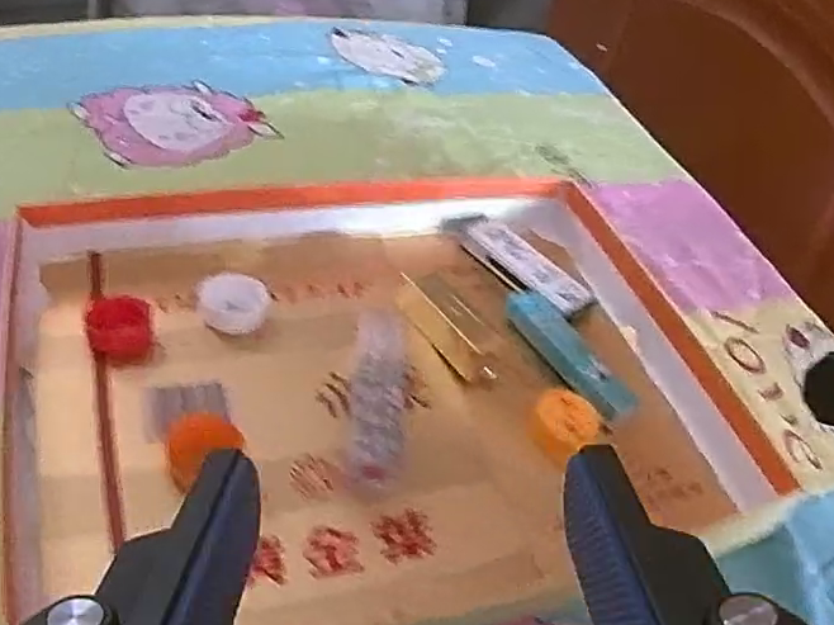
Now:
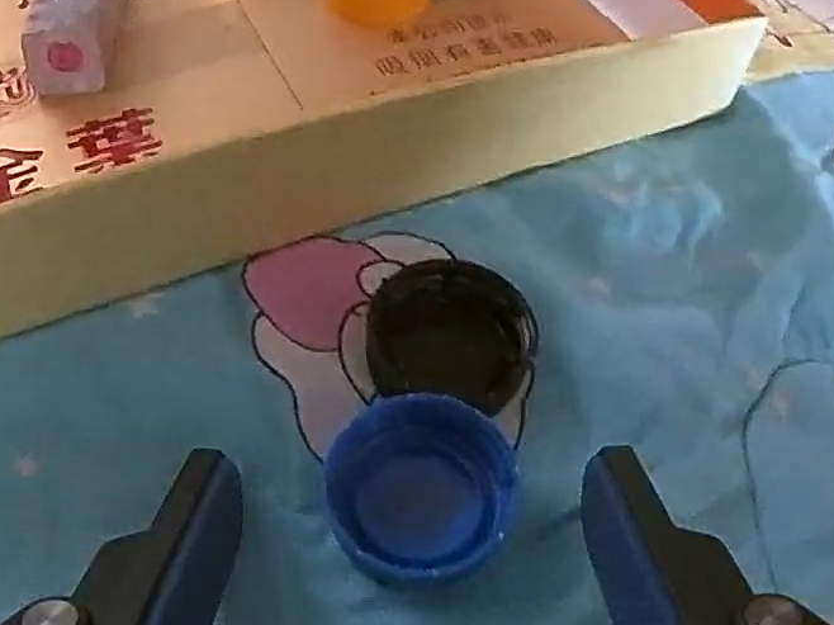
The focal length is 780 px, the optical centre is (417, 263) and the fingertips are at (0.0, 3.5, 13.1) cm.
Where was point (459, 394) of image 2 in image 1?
out of view
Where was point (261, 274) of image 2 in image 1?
out of view
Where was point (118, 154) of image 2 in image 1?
[409, 548]
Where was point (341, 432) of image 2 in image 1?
out of view
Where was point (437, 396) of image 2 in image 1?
out of view
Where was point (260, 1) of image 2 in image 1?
[486, 426]
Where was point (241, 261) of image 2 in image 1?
out of view
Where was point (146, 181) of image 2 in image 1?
[446, 595]
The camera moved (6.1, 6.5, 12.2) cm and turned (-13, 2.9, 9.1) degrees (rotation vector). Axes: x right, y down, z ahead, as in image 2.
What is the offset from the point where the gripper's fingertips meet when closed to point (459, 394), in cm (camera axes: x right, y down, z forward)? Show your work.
Match in image 1: out of view, so can't triangulate
Estimated depth: about 13.4 cm
Right of the camera = (x - centre x) * depth / focal length = (459 - 417) * 13.4 / 780 = 0.7 cm
Down from the camera = (y - centre y) * depth / focal length = (394 - 263) * 13.4 / 780 = 2.3 cm
Offset = (right, down, depth) - fingertips = (0.7, 2.3, 13.4) - (0.0, 3.5, 13.1) = (0.7, -1.2, 0.3) cm
Between the fingers? maybe
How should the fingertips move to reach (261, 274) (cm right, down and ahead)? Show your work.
Match in image 1: out of view, so can't triangulate
Estimated depth: about 14.9 cm
Right of the camera = (x - centre x) * depth / focal length = (261 - 417) * 14.9 / 780 = -3.0 cm
Down from the camera = (y - centre y) * depth / focal length = (274 - 263) * 14.9 / 780 = 0.2 cm
Offset = (right, down, depth) - fingertips = (-3.0, 0.2, 14.9) - (0.0, 3.5, 13.1) = (-3.0, -3.3, 1.8) cm
Between the fingers? no
